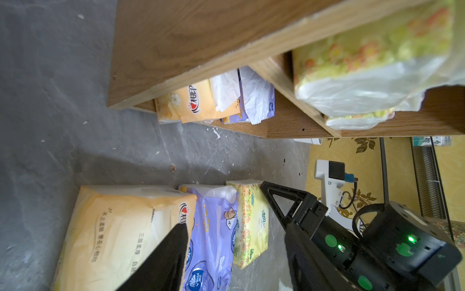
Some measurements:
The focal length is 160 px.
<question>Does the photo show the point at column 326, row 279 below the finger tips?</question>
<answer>yes</answer>
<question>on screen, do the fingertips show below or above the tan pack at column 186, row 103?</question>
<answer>below</answer>
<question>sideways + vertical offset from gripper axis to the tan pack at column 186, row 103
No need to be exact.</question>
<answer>46 millimeters left and 47 millimeters up</answer>
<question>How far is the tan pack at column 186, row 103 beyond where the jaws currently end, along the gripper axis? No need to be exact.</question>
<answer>95 millimeters</answer>
